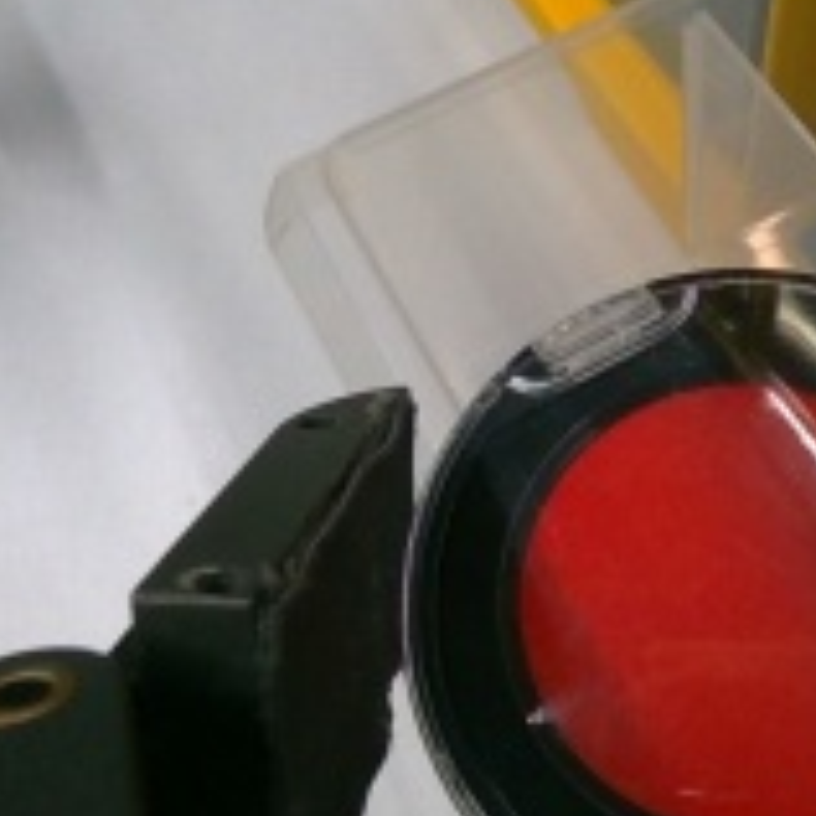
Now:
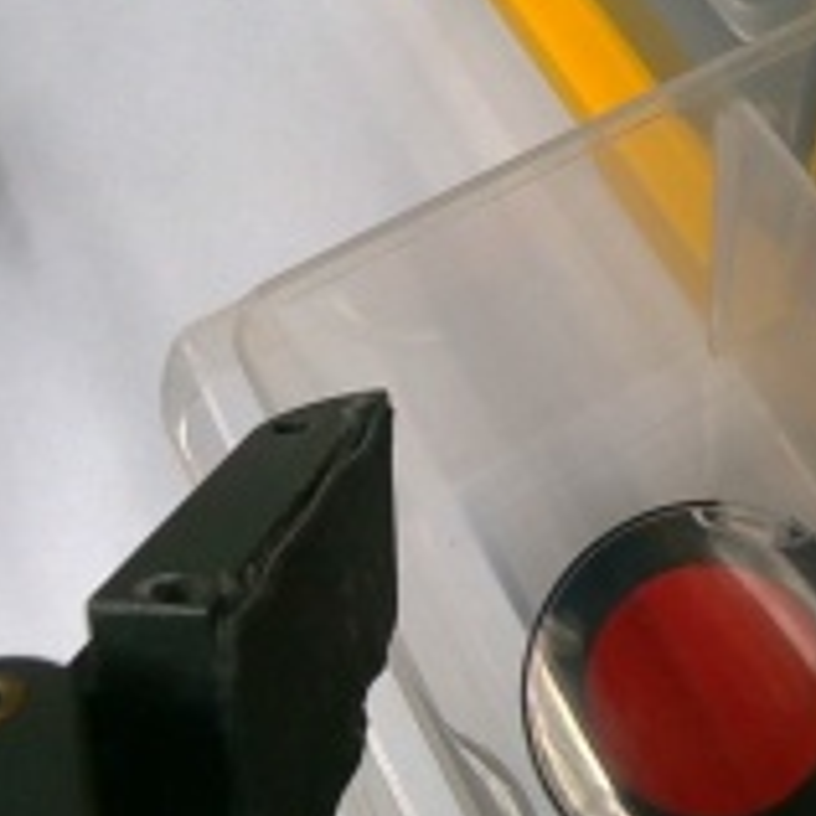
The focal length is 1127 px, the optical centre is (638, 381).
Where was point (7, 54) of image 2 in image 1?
[83, 26]
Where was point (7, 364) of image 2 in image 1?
[87, 277]
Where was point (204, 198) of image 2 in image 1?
[254, 144]
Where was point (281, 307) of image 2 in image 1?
[349, 156]
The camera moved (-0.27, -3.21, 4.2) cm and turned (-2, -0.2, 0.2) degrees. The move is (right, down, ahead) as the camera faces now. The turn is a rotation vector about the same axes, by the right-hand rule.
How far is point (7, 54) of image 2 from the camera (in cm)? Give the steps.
In image 1: (83, 26)
Lens distortion: small
With the camera's turn undone = (83, 26) rotated by (2, 0.2, -0.2) degrees = (80, -15)
Parallax in x = 80 - 7 = 73 px
Pixels from centre = 80 - 638 = -558 px
Depth = (focal length · move right - pixels from centre · move ahead) / parallax = (1127 · (-0.27) - (-558) · 4.2) / 73 = (-304.29 - (-2343.6)) / 73 = 2039.31 / 73 = 27.9 cm
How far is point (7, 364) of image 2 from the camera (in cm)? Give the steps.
In image 1: (87, 277)
Lens distortion: small
With the camera's turn undone = (87, 277) rotated by (2, 0.2, -0.2) degrees = (89, 239)
Parallax in y = 239 - 364 = -125 px
Pixels from centre = 239 - 381 = -142 px
Depth = (focal length · move down - pixels from centre · move ahead) / parallax = (1127 · (-3.21) - (-142) · 4.2) / (-125) = (-3617.67 - (-596.4)) / (-125) = -3021.27 / (-125) = 24.2 cm
